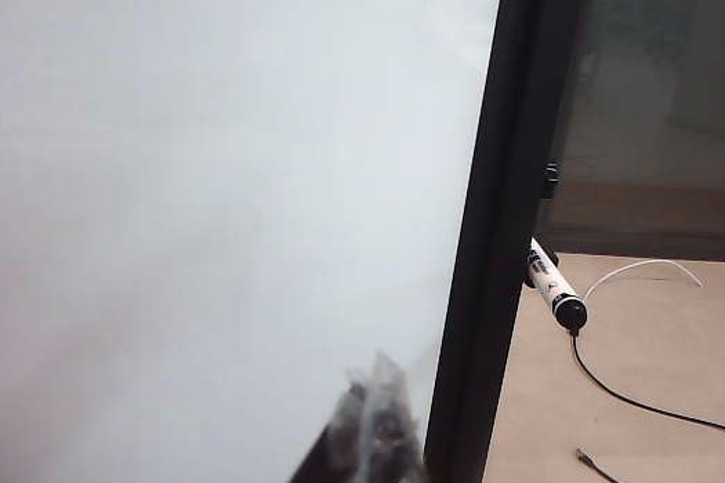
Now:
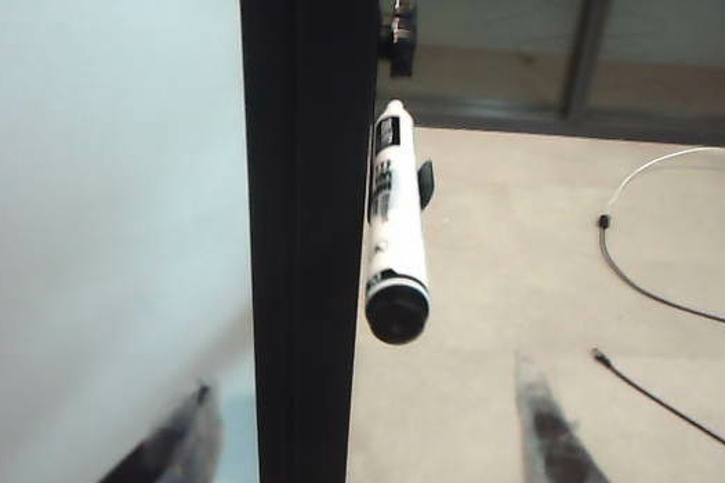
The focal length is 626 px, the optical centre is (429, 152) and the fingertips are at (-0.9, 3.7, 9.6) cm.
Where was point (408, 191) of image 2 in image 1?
[549, 261]
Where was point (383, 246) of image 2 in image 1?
[554, 284]
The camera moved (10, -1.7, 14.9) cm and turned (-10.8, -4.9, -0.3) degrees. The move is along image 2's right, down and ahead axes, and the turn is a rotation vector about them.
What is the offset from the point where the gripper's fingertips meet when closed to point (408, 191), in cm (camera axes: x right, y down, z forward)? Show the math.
In image 1: (549, 261)
Lens distortion: small
Corrected for the turn = (549, 261) rotated by (10.8, 4.9, 0.3) degrees = (603, 144)
Disparity in x = 603 − 408 = 195 px
Pixels from centre = 603 − 429 = 174 px
Depth = (focal length × move right − pixels from centre × move ahead) / disparity = (626 × 10 − 174 × 14.9) / 195 = (6260 − 2592.6) / 195 = 3667.4 / 195 = 18.8 cm
Right of the camera = (x − centre x) × depth / focal length = (408 − 429) × 18.8 / 626 = -0.6 cm
Down from the camera = (y − centre y) × depth / focal length = (191 − 152) × 18.8 / 626 = 1.2 cm
Offset = (right, down, depth) − fingertips = (-0.6, 1.2, 18.8) − (-0.9, 3.7, 9.6) = (0.3, -2.5, 9.2) cm
Would the fingertips close on that exact spot? no
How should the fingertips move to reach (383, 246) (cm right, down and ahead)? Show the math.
In image 1: (554, 284)
Lens distortion: small
Corrected for the turn = (554, 284) rotated by (10.8, 4.9, 0.3) degrees = (607, 166)
Disparity in x = 607 − 383 = 224 px
Pixels from centre = 607 − 429 = 178 px
Depth = (focal length × move right − pixels from centre × move ahead) / disparity = (626 × 10 − 178 × 14.9) / 224 = (6260 − 2652.2) / 224 = 3607.8 / 224 = 16.1 cm
Right of the camera = (x − centre x) × depth / focal length = (383 − 429) × 16.1 / 626 = -1.2 cm
Down from the camera = (y − centre y) × depth / focal length = (246 − 152) × 16.1 / 626 = 2.4 cm
Offset = (right, down, depth) − fingertips = (-1.2, 2.4, 16.1) − (-0.9, 3.7, 9.6) = (-0.3, -1.3, 6.5) cm
Would the fingertips close on that exact spot? no
